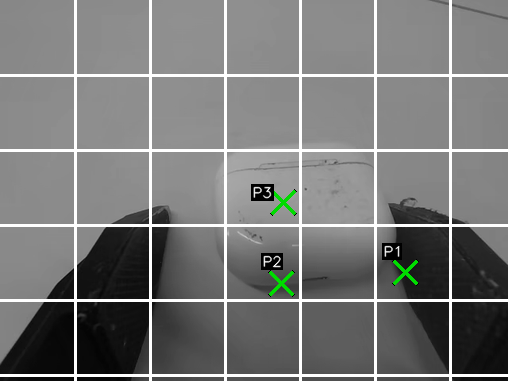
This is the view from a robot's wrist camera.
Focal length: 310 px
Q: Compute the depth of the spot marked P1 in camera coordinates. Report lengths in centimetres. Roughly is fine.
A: 8
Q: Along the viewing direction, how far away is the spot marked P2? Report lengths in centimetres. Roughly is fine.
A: 8
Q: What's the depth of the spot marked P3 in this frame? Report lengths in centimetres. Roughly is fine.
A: 8
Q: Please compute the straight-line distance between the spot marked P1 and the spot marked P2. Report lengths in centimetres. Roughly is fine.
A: 3
